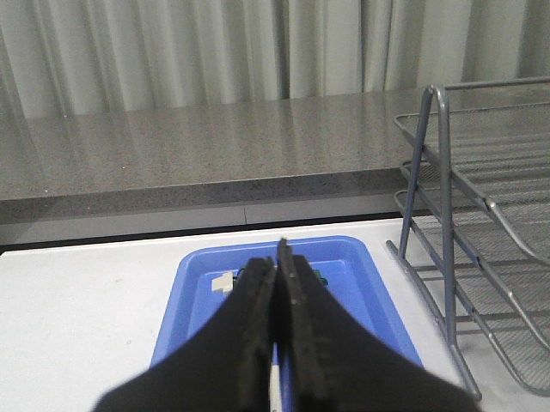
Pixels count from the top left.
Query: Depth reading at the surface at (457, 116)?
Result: ~62 centimeters.
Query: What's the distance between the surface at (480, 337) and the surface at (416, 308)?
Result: ~8 centimeters.
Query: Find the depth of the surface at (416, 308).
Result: ~52 centimeters.
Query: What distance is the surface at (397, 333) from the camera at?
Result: ~44 centimeters.
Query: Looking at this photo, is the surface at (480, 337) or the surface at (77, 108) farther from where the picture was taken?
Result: The surface at (77, 108).
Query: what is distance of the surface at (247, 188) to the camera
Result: ~70 centimeters.
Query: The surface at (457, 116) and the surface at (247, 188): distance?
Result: ~34 centimeters.
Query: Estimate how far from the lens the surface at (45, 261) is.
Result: ~69 centimeters.
